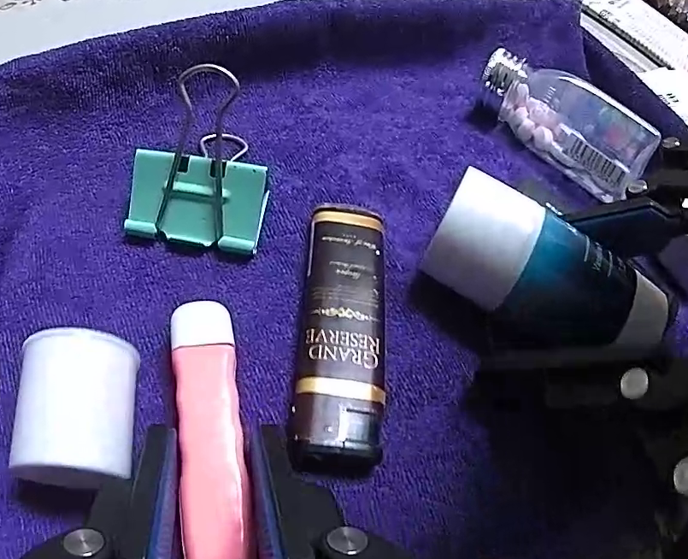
depth diff the surface at (126, 122) - the surface at (14, 378) (meters)	0.057
the surface at (231, 189) observed depth (meters)	0.152
depth of the surface at (4, 258) (meters)	0.138
the surface at (390, 148) depth (from camera) (meters)	0.201
camera-nearest of the surface at (303, 56) and the surface at (162, 136)	surface at (162, 136)
